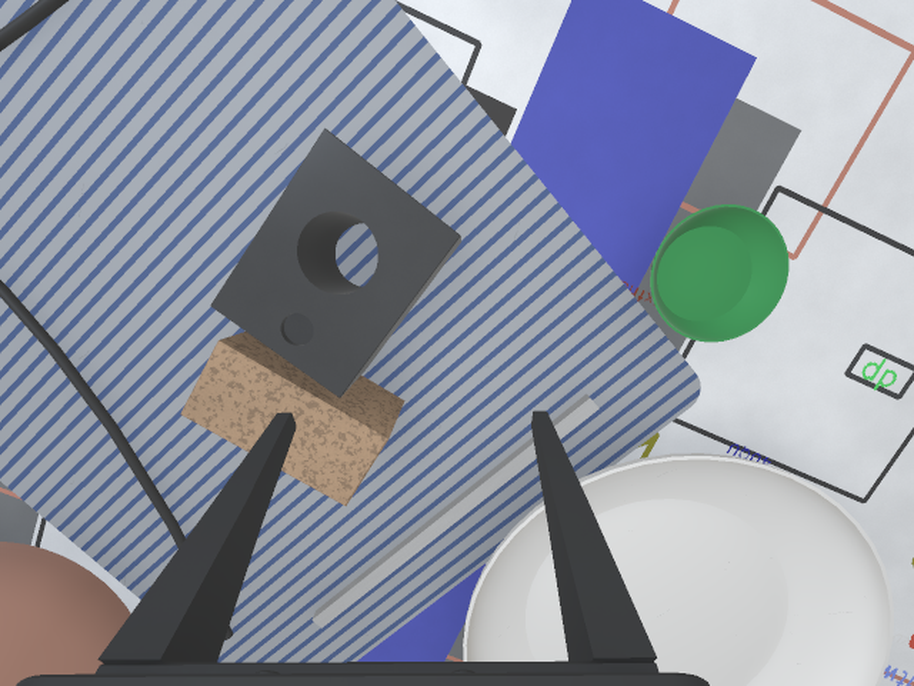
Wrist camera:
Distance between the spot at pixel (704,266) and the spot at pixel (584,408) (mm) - 101 millimetres
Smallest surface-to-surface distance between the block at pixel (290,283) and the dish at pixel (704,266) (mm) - 99 millimetres
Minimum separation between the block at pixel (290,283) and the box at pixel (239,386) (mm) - 5 millimetres
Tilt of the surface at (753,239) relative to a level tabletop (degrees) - 52°
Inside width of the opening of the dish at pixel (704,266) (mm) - 68 millimetres
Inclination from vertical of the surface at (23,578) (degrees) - 10°
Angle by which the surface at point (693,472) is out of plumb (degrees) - 65°
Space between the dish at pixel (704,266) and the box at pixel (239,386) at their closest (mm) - 148 millimetres
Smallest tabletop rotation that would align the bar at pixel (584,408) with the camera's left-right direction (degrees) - 42°
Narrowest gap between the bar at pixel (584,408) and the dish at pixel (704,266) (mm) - 57 millimetres
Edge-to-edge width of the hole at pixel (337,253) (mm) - 35 millimetres
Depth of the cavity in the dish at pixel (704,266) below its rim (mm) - 13 millimetres
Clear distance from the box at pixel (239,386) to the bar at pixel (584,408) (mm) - 57 millimetres
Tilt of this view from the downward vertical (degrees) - 11°
